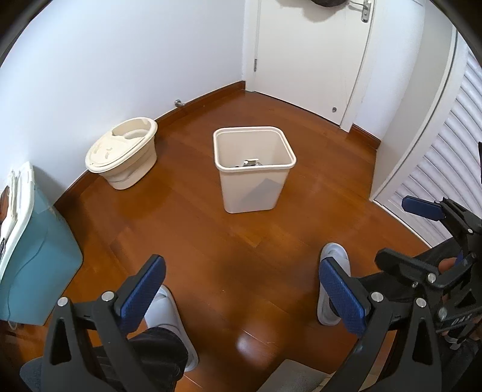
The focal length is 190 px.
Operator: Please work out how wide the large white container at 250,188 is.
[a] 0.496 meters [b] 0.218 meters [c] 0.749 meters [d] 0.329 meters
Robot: [b] 0.218 meters
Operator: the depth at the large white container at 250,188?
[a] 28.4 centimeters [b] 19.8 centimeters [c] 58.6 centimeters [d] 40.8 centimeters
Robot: [c] 58.6 centimeters
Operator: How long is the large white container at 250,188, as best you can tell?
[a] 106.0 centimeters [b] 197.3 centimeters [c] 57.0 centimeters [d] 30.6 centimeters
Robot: [d] 30.6 centimeters
